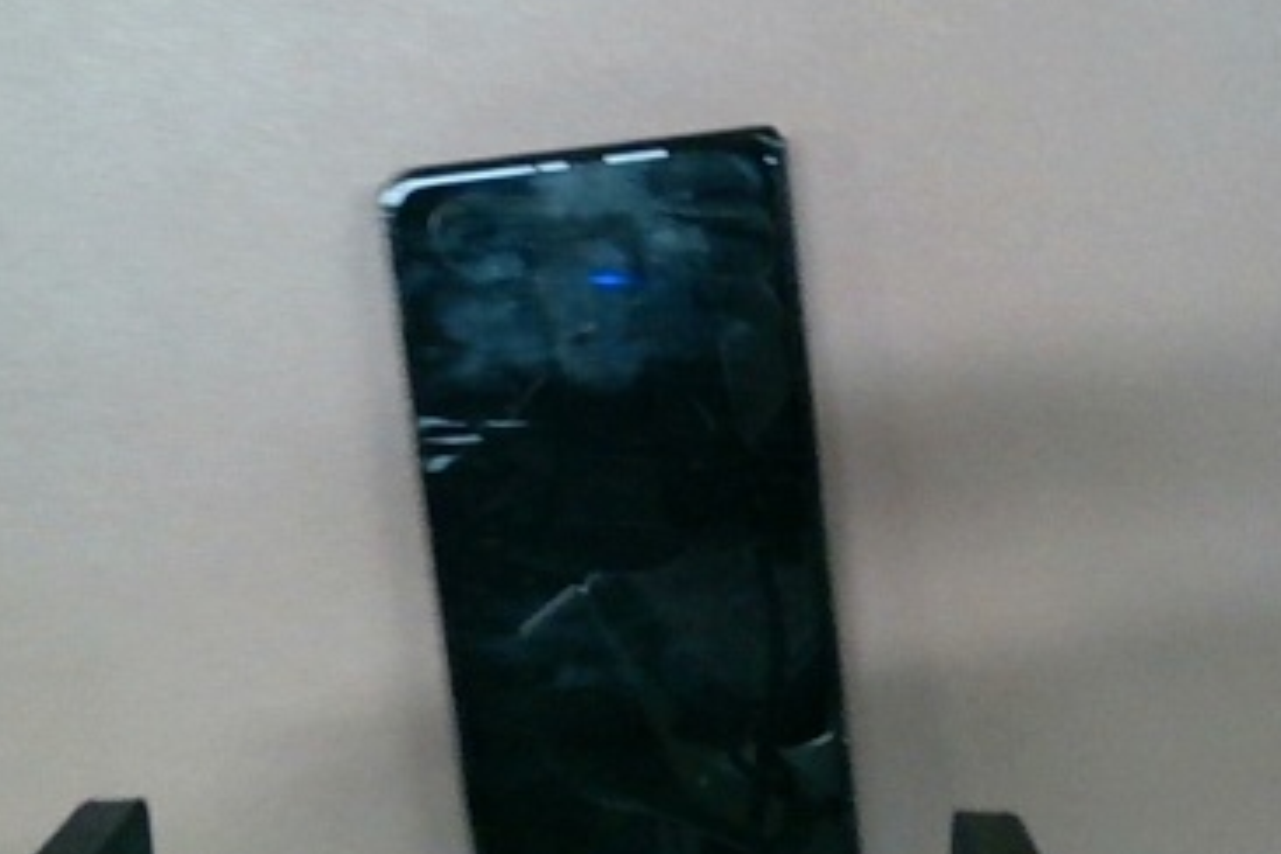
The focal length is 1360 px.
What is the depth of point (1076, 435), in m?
0.26
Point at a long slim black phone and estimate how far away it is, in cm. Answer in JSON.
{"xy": [600, 295], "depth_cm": 24.0}
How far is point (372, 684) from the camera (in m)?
0.26
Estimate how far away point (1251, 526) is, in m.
0.26
